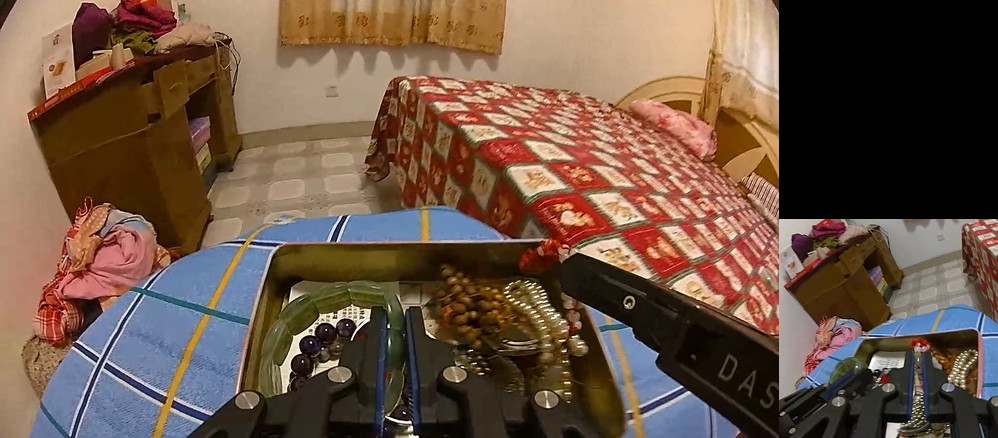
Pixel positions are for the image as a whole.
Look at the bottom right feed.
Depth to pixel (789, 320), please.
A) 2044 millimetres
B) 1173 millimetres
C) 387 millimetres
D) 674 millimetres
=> B
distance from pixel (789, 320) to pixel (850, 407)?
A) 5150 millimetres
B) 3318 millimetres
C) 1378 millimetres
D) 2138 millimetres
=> C
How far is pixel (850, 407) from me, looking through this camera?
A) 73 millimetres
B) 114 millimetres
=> A
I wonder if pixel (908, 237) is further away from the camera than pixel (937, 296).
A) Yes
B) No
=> A
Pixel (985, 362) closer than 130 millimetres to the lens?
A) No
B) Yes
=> A
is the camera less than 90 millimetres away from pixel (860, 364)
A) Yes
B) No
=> B
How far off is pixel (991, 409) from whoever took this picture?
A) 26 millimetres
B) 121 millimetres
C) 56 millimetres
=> C
